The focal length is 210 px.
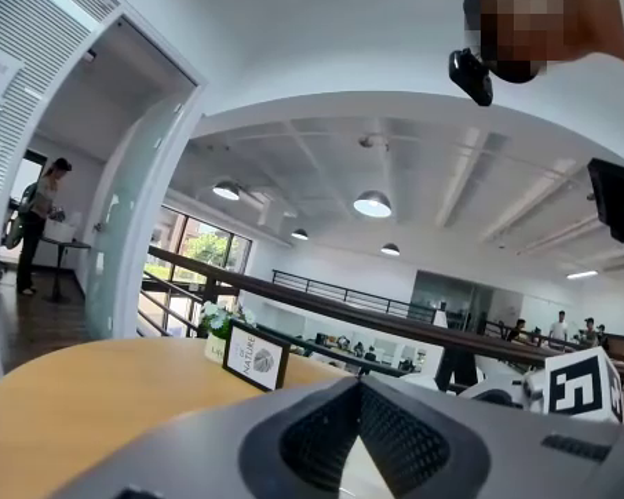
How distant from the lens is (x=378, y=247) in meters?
5.63

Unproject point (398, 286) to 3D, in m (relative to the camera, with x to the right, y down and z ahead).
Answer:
(2.356, 0.980, 5.269)

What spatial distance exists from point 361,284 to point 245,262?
3467mm

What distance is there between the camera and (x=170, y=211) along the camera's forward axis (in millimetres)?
4381

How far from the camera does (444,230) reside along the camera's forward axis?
16.273 ft

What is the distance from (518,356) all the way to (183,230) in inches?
224.84

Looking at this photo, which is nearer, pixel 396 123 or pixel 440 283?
pixel 396 123

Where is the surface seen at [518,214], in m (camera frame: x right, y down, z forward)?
(3.976, -0.853, 2.881)

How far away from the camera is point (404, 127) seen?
2620 mm

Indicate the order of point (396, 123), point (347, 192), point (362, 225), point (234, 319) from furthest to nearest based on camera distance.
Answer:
point (362, 225) → point (347, 192) → point (396, 123) → point (234, 319)

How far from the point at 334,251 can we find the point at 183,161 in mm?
4302

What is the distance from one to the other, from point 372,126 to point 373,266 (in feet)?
12.45

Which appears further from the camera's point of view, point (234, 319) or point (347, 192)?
point (347, 192)

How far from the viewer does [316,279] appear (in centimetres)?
624.8

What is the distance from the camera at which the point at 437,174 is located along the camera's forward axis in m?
3.31

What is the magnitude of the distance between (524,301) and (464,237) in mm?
2533

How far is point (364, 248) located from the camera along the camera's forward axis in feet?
18.93

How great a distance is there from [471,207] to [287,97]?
14.804 ft

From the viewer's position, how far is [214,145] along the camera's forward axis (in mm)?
3695

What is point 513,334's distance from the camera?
315.9 centimetres

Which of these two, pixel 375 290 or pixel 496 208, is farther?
pixel 375 290

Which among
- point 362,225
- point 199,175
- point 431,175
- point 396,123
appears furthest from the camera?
point 362,225

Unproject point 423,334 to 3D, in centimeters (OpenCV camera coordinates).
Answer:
(39.5, 30.3, 63.3)
